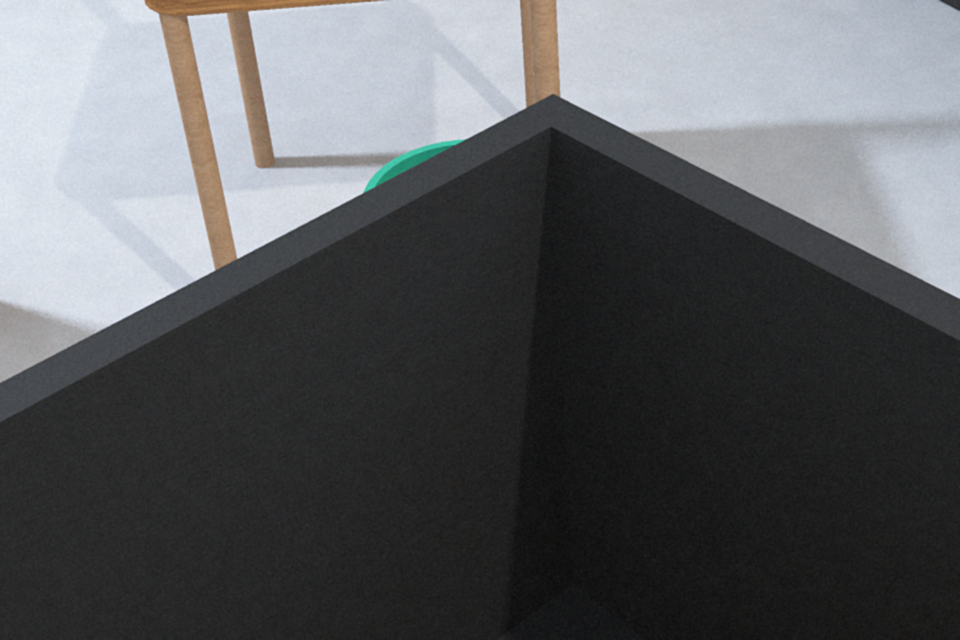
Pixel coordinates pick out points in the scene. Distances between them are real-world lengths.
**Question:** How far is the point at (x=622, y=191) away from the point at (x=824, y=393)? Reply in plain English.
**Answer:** 0.068 m or so.

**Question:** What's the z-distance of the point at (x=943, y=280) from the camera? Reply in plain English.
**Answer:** That's 1.851 m.

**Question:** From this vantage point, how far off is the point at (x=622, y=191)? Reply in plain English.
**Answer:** Estimated at 0.373 m.

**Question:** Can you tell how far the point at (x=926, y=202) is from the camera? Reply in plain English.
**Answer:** 1.977 m, roughly.

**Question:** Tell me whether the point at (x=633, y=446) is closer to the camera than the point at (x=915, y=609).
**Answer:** No

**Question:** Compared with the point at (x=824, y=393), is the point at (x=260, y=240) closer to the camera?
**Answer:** No

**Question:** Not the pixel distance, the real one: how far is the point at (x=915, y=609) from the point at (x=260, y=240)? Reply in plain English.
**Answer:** approx 1.708 m

